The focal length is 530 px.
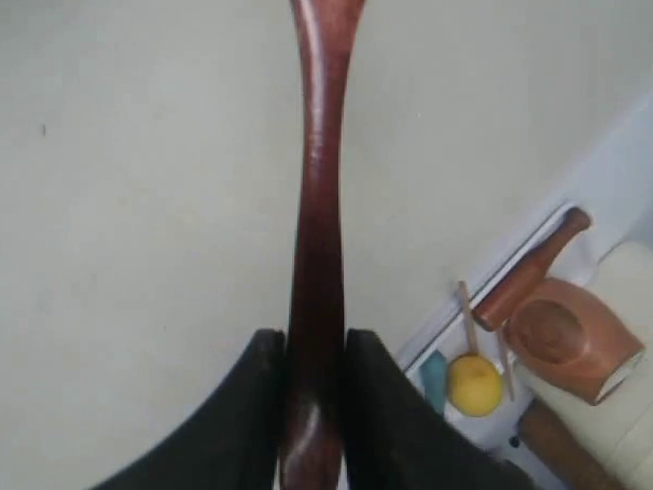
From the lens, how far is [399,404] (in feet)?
0.283

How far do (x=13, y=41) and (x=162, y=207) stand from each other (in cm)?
10.0

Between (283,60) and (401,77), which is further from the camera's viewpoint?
(401,77)

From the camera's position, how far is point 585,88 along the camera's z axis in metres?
0.444

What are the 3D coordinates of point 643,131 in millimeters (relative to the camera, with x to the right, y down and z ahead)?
(319, -114, 539)

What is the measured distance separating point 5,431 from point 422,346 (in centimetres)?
34.7

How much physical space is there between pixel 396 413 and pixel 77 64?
19.7 cm

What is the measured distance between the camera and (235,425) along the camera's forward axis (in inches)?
3.08

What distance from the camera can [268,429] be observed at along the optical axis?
8.7cm

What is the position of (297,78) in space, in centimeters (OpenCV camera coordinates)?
(-1.5, -8.8, 27.6)

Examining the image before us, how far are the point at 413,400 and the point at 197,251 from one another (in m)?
0.231

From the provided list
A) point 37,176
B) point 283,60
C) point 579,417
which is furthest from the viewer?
point 579,417

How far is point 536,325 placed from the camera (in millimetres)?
547

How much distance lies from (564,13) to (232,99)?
0.848 feet

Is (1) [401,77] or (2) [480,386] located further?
(2) [480,386]

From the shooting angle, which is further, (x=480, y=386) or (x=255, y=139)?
(x=480, y=386)

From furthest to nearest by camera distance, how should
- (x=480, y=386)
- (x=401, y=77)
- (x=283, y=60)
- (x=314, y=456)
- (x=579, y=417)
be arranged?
1. (x=579, y=417)
2. (x=480, y=386)
3. (x=401, y=77)
4. (x=283, y=60)
5. (x=314, y=456)

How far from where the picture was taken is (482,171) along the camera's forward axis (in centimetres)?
42.2

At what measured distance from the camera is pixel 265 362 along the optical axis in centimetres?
9.9

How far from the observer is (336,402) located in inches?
4.15

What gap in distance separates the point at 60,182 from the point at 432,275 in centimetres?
31.7

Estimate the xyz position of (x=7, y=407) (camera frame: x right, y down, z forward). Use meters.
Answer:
(-0.169, 0.086, 0.284)

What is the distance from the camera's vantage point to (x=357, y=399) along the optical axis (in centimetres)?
9.5
